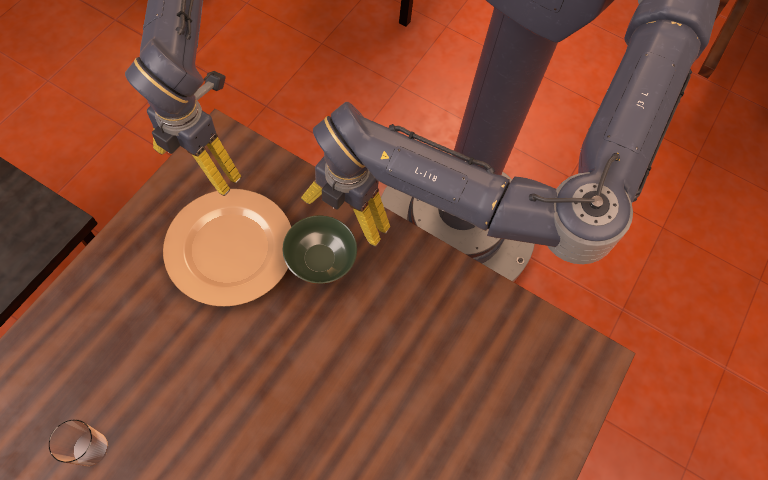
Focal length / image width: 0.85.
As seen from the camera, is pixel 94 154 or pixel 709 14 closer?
pixel 709 14

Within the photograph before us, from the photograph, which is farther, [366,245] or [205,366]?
[366,245]

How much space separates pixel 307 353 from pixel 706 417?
140.8cm

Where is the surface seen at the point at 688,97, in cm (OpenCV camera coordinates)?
(118.3, -55.4, 253.8)

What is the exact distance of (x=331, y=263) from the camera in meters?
1.32

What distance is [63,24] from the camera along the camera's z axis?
2512 millimetres

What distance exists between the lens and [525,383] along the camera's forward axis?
1249 mm

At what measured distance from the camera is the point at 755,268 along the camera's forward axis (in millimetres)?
2238

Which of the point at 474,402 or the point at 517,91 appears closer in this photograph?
the point at 474,402

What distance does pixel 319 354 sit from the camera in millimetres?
1250

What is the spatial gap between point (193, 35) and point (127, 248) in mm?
542

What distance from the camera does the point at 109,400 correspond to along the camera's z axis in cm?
119.1

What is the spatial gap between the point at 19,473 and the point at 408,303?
75.5cm

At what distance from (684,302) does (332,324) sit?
4.644 ft

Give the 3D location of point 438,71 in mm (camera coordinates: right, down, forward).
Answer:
(210, -650, 2521)

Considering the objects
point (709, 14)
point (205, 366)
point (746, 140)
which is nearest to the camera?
point (709, 14)

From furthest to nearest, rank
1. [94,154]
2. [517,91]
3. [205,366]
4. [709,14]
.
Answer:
[94,154] > [517,91] > [205,366] > [709,14]

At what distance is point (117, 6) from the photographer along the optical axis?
256.5 centimetres

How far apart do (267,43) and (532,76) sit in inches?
56.03

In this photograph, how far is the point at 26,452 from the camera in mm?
1145

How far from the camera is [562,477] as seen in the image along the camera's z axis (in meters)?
1.18

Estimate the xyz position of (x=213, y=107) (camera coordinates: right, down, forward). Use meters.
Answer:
(-0.624, -0.485, 2.389)

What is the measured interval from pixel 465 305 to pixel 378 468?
356mm
